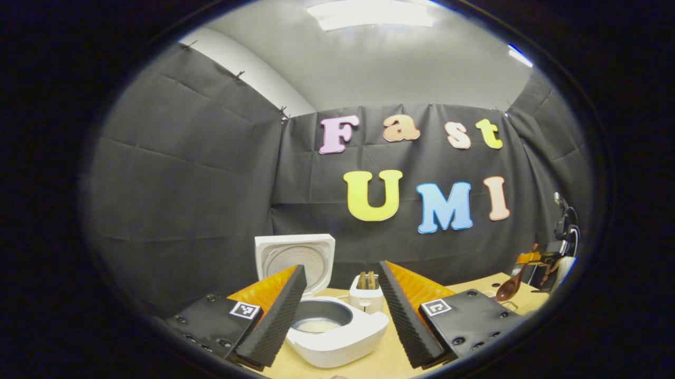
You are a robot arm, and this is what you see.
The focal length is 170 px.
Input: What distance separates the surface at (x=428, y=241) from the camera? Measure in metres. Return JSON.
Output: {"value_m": 0.783}
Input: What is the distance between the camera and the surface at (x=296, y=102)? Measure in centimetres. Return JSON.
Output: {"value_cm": 244.2}
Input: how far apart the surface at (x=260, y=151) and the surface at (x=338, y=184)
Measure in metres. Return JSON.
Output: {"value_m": 0.611}
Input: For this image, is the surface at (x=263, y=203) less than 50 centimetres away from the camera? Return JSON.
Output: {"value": false}
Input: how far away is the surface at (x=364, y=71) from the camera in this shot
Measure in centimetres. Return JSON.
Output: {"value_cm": 181.2}
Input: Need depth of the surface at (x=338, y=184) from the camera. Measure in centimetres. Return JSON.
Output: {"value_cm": 103.2}
